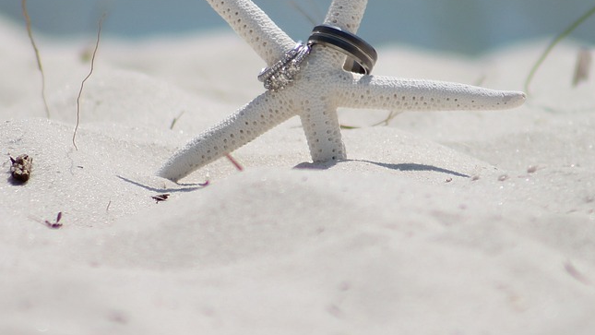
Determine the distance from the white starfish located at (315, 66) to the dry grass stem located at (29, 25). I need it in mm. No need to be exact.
92 mm
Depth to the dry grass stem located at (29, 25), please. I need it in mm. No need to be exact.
333 mm
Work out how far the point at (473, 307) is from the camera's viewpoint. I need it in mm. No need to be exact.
226 mm
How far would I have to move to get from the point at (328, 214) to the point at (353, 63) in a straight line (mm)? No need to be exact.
86 mm
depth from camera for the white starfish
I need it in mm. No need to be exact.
322 mm
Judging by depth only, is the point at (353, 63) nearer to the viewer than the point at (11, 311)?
nope
